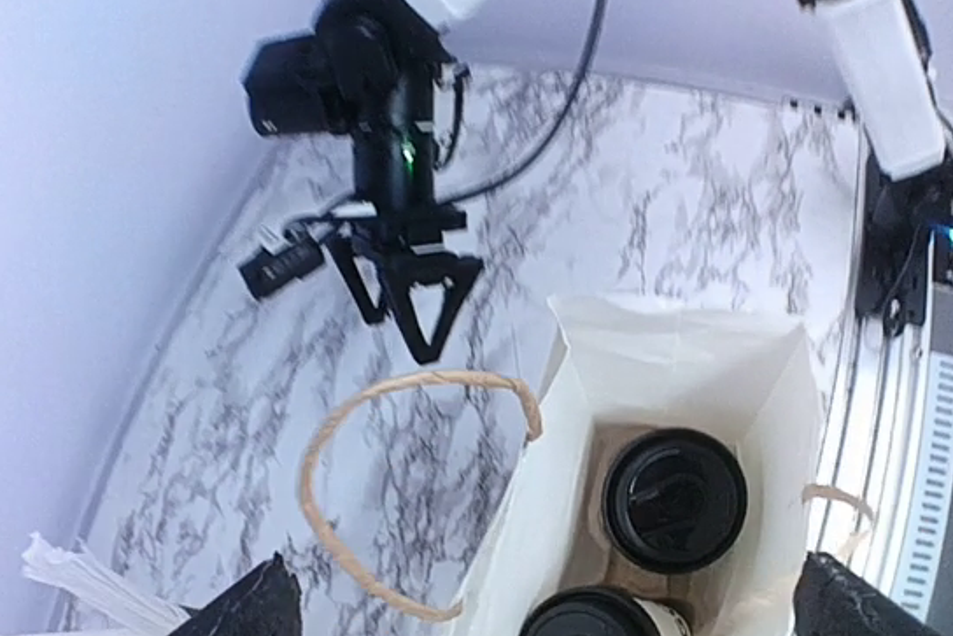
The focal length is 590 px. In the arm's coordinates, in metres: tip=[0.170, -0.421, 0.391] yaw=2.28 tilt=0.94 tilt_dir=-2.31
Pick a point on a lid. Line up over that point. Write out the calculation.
Lid: at (675, 494)
Spot straight below the gripper: (618, 590)
Gap right in the picture ≈ 0.034 m
Gap up in the picture ≈ 0.054 m
Picture right, in the arm's axes = (cos(yaw), sin(yaw)) = (cos(2.28), sin(2.28)) = (-0.651, 0.759)
Picture up, in the arm's axes = (-sin(yaw), cos(yaw)) = (-0.759, -0.651)
Move = gap right × picture right + gap up × picture up = 0.034 × (-0.651, 0.759) + 0.054 × (-0.759, -0.651) = (-0.063, -0.009) m
New position = tip + move = (0.170, -0.421) + (-0.063, -0.009) = (0.107, -0.430) m
Length of the move = √((-0.063)² + (-0.009)²) = 0.064 m
Lined up to begin with (within 0.02 m)? 0.064 ≥ 0.02, so no
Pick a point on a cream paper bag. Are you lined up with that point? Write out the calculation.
Cream paper bag: at (643, 363)
Spot straight below the gripper: (618, 590)
Gap right in the picture ≈ 0.021 m
Gap up in the picture ≈ 0.112 m
Picture right, in the arm's axes = (cos(yaw), sin(yaw)) = (cos(2.28), sin(2.28)) = (-0.651, 0.759)
Picture up, in the arm's axes = (-sin(yaw), cos(yaw)) = (-0.759, -0.651)
Move = gap right × picture right + gap up × picture up = 0.021 × (-0.651, 0.759) + 0.112 × (-0.759, -0.651) = (-0.099, -0.057) m
New position = tip + move = (0.170, -0.421) + (-0.099, -0.057) = (0.071, -0.478) m
Length of the move = √((-0.099)² + (-0.057)²) = 0.114 m
Lined up (within 0.02 m)? 0.114 ≥ 0.02, so no
